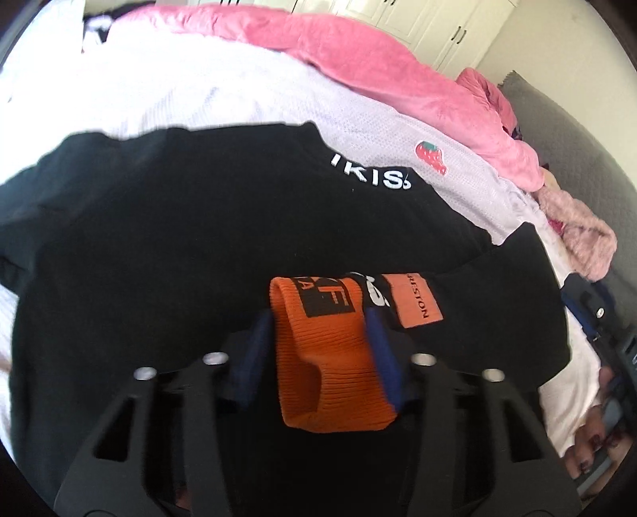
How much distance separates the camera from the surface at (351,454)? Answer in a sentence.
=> The z-distance from the camera to the surface at (351,454) is 0.090 m.
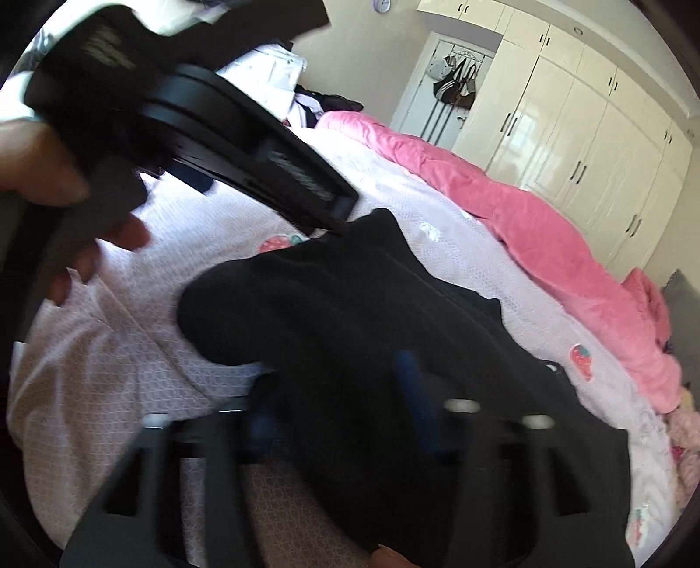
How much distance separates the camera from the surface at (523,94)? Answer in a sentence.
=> The z-distance from the camera to the surface at (523,94) is 1.594 m.
